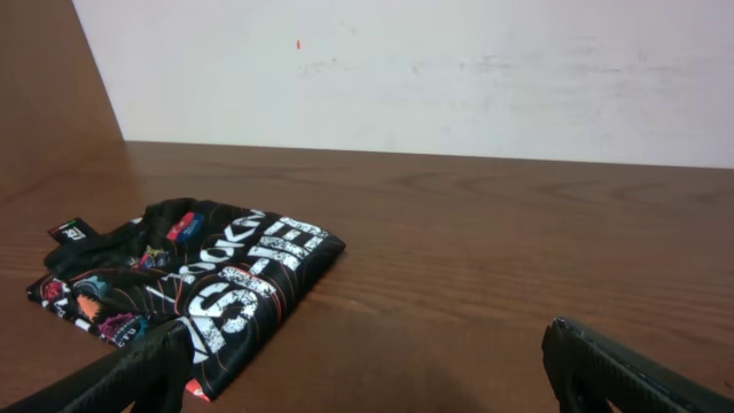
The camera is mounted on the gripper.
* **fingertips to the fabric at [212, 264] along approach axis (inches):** 7.8
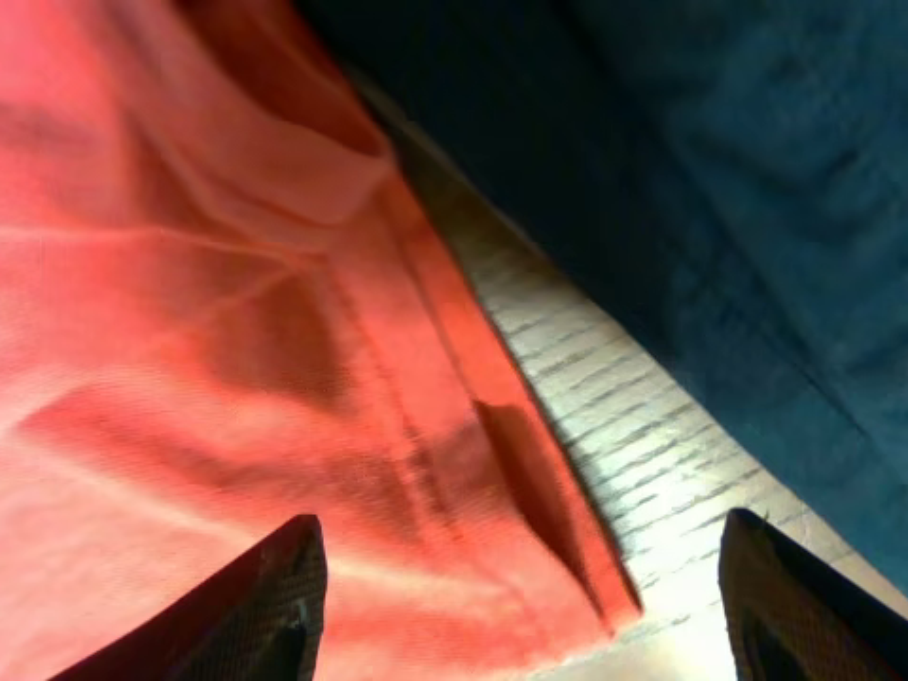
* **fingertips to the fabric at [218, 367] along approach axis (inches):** 1.3
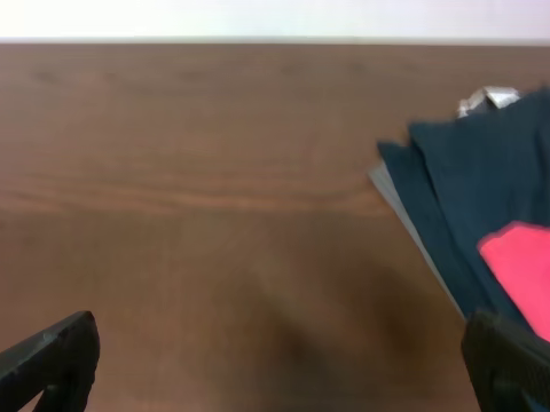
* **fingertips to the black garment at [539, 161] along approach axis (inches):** 8.9
